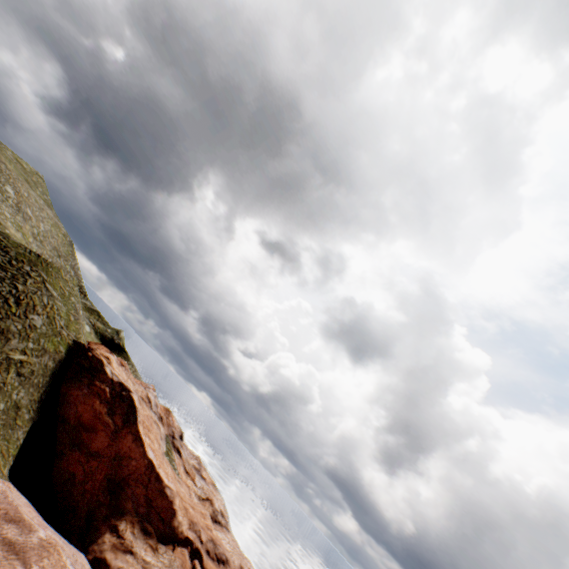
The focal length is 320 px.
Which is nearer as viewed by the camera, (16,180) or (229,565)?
(229,565)

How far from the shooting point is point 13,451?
86.3 feet

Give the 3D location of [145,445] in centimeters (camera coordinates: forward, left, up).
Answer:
(3371, 1500, -1743)

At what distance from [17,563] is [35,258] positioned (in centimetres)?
3084

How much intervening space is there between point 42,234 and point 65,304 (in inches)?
1270

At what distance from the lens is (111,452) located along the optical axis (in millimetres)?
31738

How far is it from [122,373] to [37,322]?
12922 mm

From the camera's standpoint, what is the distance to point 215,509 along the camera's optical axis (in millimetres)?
49085

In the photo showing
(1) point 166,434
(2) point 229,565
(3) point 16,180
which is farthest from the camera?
(3) point 16,180

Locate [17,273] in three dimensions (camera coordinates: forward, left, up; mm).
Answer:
(33892, 28129, 1065)

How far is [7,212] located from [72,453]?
4205 centimetres

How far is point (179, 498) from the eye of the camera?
37.3 metres

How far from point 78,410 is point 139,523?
13.0 metres

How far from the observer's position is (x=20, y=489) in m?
25.3

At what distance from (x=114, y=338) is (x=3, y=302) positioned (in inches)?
1124

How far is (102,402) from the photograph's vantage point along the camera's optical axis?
34553 mm

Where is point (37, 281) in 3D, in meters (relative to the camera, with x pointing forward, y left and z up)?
(35.16, 27.05, 0.23)

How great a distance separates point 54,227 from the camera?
68.5 meters

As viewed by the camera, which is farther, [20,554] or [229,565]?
[229,565]

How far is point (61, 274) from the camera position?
40.9m

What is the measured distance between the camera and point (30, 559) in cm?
1756

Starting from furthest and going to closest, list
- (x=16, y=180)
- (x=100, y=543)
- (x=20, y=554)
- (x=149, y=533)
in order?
(x=16, y=180) > (x=149, y=533) > (x=100, y=543) > (x=20, y=554)

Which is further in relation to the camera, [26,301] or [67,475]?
[26,301]
